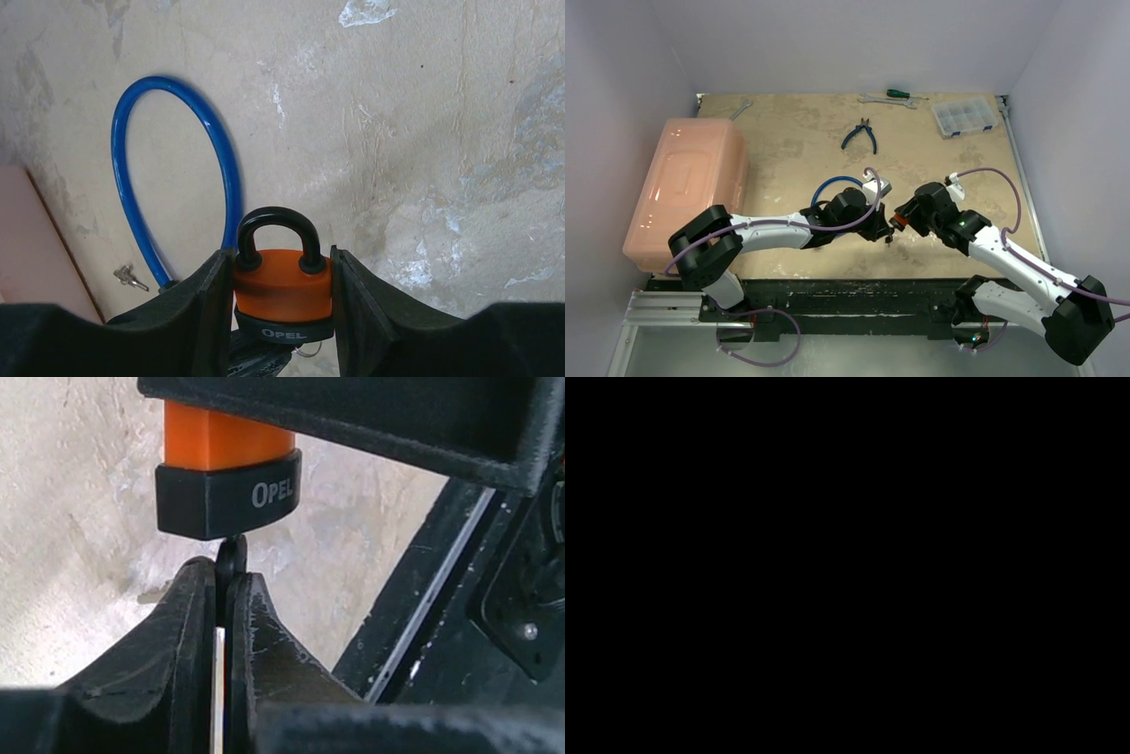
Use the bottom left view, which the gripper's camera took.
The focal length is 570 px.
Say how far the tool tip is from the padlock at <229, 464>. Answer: 3.7cm.
